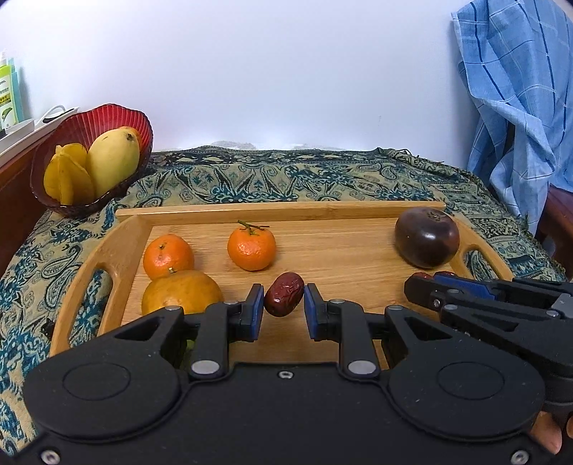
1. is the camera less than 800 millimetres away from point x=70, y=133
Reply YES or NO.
YES
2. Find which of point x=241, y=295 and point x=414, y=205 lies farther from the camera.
I think point x=414, y=205.
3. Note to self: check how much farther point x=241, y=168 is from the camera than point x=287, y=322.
It's 159 millimetres deeper.
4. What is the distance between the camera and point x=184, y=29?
Roughly 399 millimetres from the viewpoint.
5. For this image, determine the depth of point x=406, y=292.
It's 179 millimetres away.
